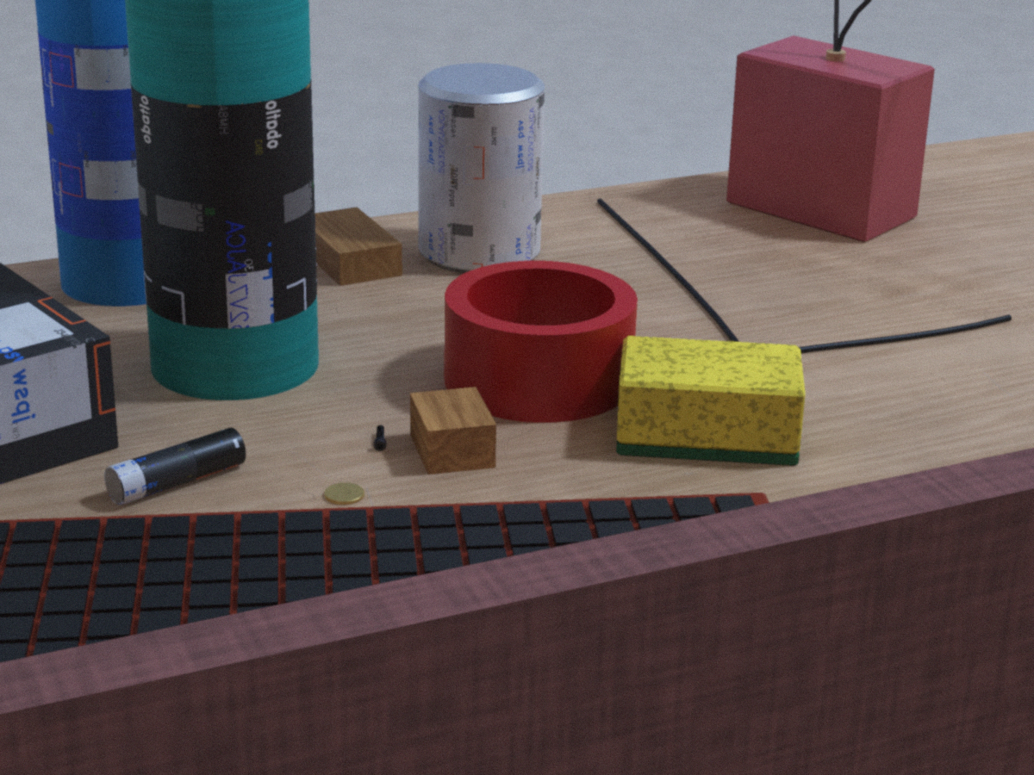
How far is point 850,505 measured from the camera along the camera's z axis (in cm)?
49.9

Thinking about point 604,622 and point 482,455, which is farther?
point 482,455

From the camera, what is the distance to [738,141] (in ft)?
3.96

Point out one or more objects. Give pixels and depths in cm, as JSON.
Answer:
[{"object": "can", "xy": [480, 165], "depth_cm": 107.4}]

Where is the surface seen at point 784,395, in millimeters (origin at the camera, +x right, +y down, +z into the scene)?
(126, 4, 879)

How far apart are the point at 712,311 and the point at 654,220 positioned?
0.518 feet

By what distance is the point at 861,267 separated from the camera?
1131 millimetres

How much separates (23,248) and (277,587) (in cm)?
215.6

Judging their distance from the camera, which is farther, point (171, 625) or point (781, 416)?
point (781, 416)

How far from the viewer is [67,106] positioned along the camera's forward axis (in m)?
1.01

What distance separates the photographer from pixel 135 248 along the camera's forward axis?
1.04m

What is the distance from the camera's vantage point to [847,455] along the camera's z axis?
90.6 centimetres

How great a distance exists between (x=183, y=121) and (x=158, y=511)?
18.7 centimetres

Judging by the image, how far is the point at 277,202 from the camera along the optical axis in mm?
913

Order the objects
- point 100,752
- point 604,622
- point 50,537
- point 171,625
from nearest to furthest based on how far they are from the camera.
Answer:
point 100,752 → point 604,622 → point 171,625 → point 50,537

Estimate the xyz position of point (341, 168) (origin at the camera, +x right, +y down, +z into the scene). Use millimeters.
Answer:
(-296, -371, 3154)

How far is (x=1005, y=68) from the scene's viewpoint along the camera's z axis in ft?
12.48

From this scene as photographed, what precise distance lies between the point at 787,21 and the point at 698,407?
132.77 inches
